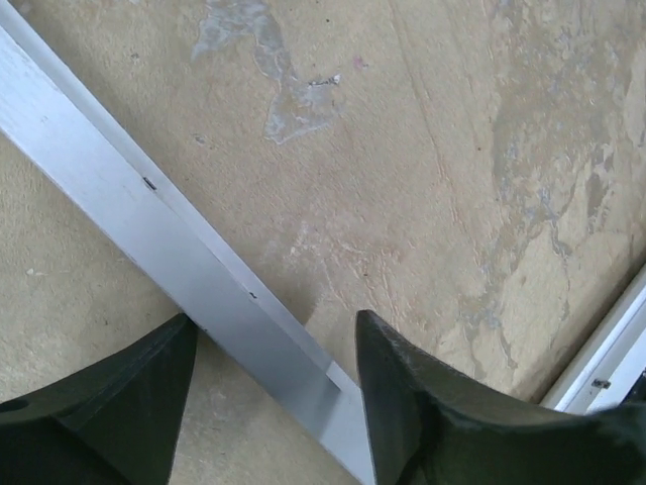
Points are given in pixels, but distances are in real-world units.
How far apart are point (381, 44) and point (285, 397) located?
137 millimetres

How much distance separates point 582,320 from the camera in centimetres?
23.9

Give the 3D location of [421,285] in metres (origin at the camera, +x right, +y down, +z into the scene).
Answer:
(0.042, 0.019, 0.192)

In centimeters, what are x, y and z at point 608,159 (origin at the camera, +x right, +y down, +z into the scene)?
(15.0, -4.4, 23.6)

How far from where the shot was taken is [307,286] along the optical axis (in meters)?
0.168

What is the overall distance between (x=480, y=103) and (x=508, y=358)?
12.2 cm

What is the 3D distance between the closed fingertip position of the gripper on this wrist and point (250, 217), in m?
0.038

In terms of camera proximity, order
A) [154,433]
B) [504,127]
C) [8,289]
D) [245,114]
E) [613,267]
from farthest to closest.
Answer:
[613,267] > [504,127] > [245,114] > [8,289] > [154,433]

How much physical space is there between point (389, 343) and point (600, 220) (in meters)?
0.187

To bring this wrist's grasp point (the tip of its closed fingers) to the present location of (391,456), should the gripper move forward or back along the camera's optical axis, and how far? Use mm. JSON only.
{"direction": "back", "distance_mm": 52}

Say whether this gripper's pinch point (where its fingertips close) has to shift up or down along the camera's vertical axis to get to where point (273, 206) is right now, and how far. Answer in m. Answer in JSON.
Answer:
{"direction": "up", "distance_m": 0.040}

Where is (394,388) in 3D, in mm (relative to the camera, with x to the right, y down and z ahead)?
(15, 31, 93)

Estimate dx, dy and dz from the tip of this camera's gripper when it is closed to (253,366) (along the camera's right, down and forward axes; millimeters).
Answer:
(-6, 12, -12)

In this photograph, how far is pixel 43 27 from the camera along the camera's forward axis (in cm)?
12.4

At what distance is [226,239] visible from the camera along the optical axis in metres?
0.153

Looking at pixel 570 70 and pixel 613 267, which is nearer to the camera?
pixel 570 70

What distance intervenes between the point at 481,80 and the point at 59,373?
20.2 centimetres

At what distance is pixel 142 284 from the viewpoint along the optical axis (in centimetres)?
14.2

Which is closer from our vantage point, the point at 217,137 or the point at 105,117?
the point at 105,117

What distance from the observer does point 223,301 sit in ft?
0.423

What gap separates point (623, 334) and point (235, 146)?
0.210 m

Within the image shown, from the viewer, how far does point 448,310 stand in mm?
199

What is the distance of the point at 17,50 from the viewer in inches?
4.00

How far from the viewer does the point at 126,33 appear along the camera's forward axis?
0.439 ft

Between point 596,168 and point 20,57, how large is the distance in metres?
0.253

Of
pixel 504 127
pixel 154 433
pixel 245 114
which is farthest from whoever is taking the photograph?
pixel 504 127

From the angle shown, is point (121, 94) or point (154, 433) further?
point (121, 94)
